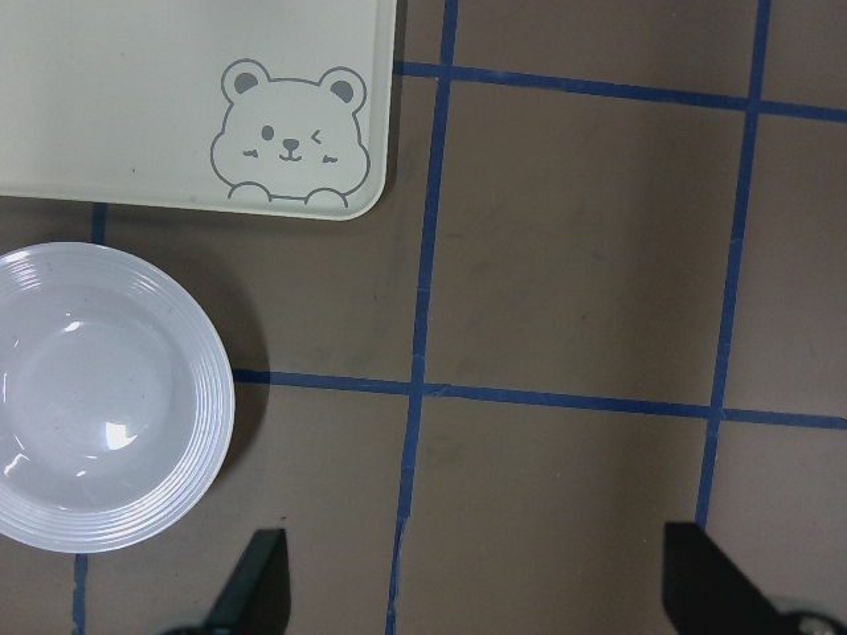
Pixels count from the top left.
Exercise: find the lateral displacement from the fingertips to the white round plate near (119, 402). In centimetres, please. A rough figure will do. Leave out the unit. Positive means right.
-24
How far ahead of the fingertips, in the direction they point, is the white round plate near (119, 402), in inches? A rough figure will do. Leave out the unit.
12
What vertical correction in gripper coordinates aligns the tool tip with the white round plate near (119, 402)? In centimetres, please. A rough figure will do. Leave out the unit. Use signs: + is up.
-4
